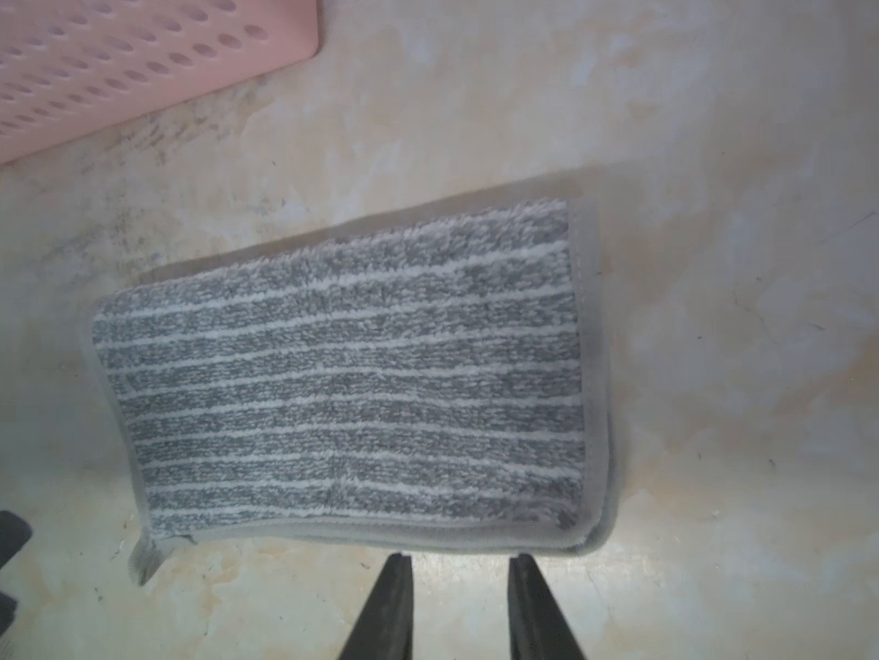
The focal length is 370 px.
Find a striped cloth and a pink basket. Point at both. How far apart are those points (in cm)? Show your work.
Striped cloth: pixel (355, 379), depth ≈ 15.6 cm
Pink basket: pixel (59, 67), depth ≈ 16.9 cm
Offset across the image ≈ 19.2 cm
Depth offset = 16.9 − 15.6 = 1.3 cm
Straight-line distance = √(offset across the image² + depth offset²) = √(19.2² + 1.3²) = 19.2 cm
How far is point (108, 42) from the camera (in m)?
0.156
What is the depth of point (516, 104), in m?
0.146
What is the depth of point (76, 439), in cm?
23.7
